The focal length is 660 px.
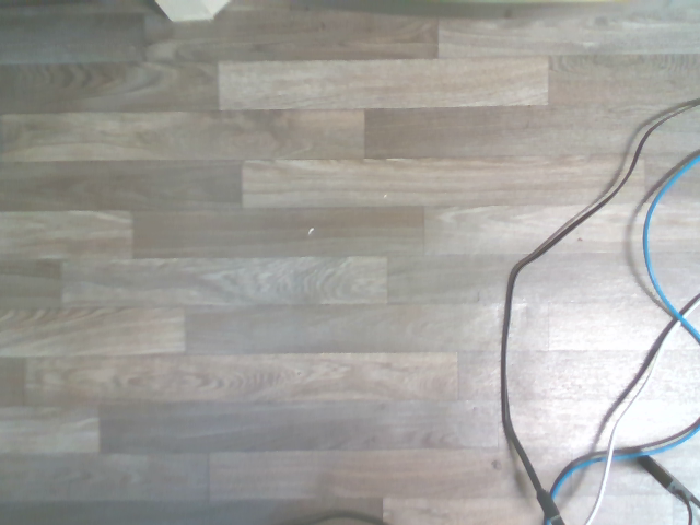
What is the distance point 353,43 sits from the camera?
89.1 centimetres

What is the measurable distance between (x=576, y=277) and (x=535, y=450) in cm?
24.0

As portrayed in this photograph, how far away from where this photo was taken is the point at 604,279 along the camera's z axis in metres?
0.893

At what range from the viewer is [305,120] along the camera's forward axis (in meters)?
0.895

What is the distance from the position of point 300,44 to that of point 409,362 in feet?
1.489

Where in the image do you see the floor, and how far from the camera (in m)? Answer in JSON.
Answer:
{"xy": [306, 273], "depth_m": 0.900}

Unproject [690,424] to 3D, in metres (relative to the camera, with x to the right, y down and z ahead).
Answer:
(0.457, 0.213, 0.896)

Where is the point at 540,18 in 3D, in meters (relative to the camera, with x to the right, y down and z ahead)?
(0.253, -0.329, 0.886)

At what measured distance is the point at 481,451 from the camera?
90.2 centimetres

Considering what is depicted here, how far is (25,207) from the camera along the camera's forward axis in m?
0.904

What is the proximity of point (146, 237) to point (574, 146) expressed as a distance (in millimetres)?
589

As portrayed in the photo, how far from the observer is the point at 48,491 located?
914 mm

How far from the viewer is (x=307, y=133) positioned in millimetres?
895

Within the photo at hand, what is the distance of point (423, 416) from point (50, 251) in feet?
1.815

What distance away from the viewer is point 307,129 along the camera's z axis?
0.895 meters
